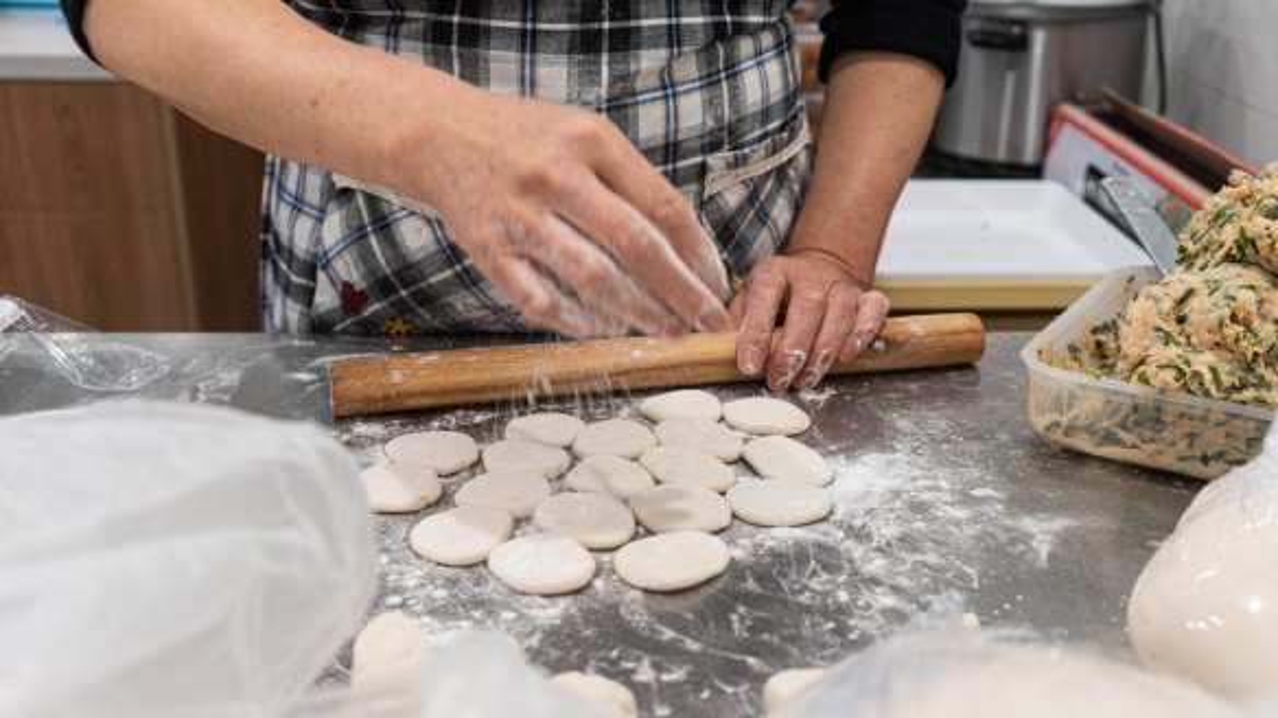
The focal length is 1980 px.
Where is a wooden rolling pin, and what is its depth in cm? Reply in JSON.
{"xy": [616, 366], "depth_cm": 108.7}
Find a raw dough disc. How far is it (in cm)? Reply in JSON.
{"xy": [672, 561], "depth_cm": 92.4}
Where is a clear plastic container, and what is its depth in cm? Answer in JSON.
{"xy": [1132, 403], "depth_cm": 99.1}
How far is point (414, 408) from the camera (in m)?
1.065
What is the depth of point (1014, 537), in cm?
95.8
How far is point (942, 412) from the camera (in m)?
1.082
